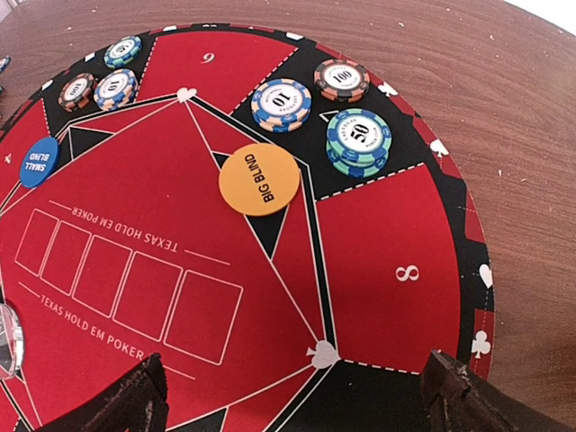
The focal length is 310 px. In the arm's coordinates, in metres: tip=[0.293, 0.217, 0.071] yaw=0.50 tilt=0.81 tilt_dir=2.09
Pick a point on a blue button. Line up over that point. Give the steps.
Blue button: pixel (40, 159)
Where the gripper would land: (300, 361)
Error right in the picture ≈ -0.213 m
Error up in the picture ≈ 0.135 m
Picture right, in the arm's axes = (cos(yaw), sin(yaw)) = (cos(0.50), sin(0.50)) = (0.878, 0.479)
Picture up, in the arm's axes = (-sin(yaw), cos(yaw)) = (-0.479, 0.878)
Move = error right × picture right + error up × picture up = -0.213 × (0.878, 0.479) + 0.135 × (-0.479, 0.878) = (-0.252, 0.017) m
New position = tip + move = (0.293, 0.217) + (-0.252, 0.017) = (0.041, 0.234) m
Length of the move = √((-0.252)² + 0.017²) = 0.253 m
Lined up to begin with (within 0.02 m)? 0.253 ≥ 0.02, so no
